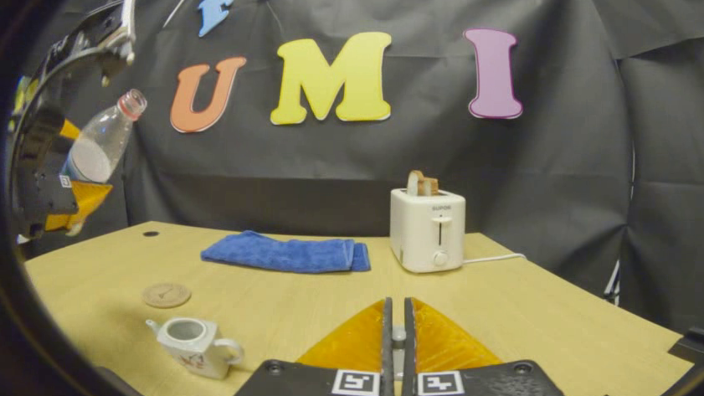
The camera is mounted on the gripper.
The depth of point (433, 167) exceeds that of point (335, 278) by 19 cm.
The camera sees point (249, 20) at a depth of 75 cm.
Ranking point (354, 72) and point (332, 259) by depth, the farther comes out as point (354, 72).
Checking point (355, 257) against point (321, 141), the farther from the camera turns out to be point (321, 141).
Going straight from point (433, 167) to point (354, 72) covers 38 cm.
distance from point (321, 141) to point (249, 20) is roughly 65 cm
